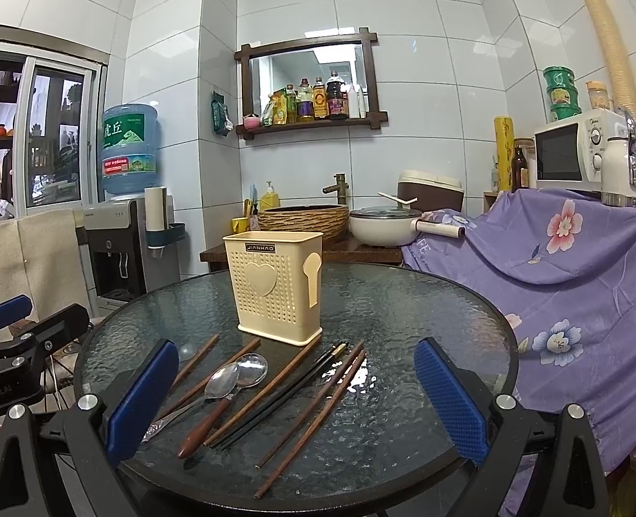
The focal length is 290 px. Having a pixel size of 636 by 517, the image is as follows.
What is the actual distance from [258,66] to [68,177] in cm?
116.3

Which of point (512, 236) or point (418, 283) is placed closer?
point (418, 283)

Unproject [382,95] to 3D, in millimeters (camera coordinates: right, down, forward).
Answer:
(342, -823, 1303)

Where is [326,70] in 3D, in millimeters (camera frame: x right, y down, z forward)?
(65, -989, 1323)

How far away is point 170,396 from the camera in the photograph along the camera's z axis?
0.947 feet

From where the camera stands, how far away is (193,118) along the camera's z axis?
1.084 meters

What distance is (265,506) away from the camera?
158 millimetres

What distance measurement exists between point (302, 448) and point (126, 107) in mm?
1281

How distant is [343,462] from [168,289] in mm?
640

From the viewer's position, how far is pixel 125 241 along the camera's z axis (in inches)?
37.59

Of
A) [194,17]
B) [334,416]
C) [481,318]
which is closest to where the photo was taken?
[334,416]

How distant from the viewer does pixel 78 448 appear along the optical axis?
0.143 ft

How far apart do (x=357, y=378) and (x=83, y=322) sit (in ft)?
0.986

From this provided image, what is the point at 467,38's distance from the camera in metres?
1.115

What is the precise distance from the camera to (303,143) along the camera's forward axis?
4.699 feet

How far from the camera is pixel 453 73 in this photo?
47.13 inches

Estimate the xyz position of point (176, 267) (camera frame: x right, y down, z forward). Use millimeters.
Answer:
(-648, 42, 1238)

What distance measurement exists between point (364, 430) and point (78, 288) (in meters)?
1.303

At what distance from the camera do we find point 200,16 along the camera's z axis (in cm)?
95.5

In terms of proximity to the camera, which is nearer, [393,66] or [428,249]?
[428,249]

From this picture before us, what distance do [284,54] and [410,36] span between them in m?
0.700

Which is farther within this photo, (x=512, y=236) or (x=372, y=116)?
(x=372, y=116)

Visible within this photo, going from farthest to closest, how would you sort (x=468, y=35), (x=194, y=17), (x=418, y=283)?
(x=468, y=35) > (x=194, y=17) > (x=418, y=283)
